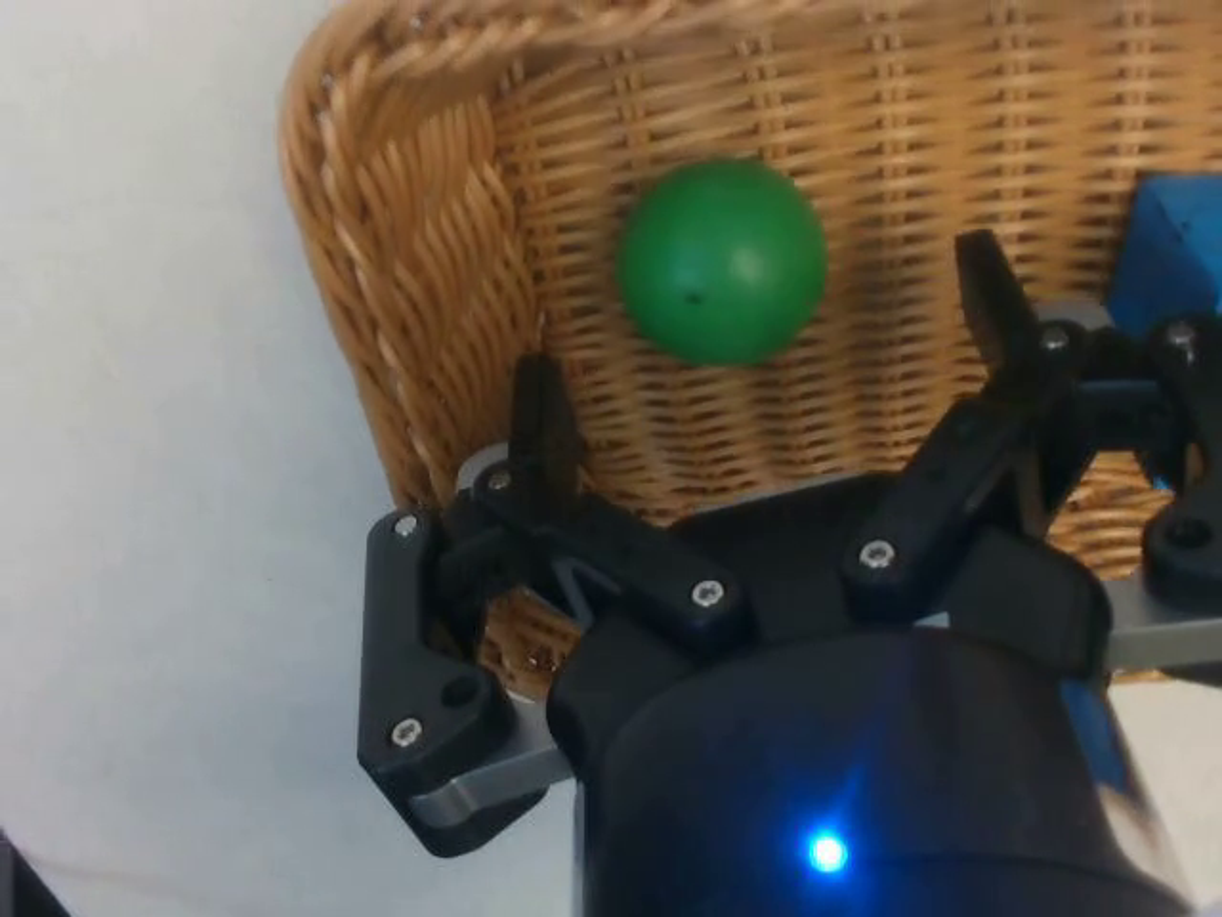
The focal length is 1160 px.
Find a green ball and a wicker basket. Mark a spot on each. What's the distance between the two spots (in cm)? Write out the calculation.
Green ball: at (724, 260), depth ≈ 24.2 cm
Wicker basket: at (411, 287), depth ≈ 23.7 cm
Gap across the image ≈ 6.5 cm
Depth gap = 24.2 − 23.7 = 0.5 cm
Distance = √(gap across the image² + depth gap²) = √(6.5² + 0.5²) = 6.5 cm
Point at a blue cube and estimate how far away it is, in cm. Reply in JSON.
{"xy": [1169, 251], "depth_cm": 24.3}
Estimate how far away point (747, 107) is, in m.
0.253
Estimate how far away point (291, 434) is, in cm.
33.2
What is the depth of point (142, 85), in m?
0.270
